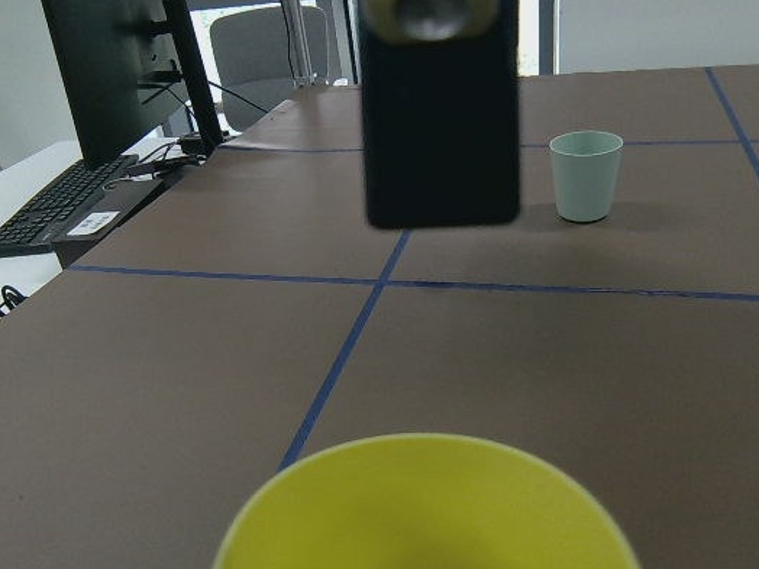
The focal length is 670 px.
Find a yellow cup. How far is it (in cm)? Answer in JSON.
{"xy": [413, 537], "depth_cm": 15.4}
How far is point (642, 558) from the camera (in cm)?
39.1
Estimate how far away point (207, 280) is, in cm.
74.5
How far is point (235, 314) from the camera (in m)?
0.68
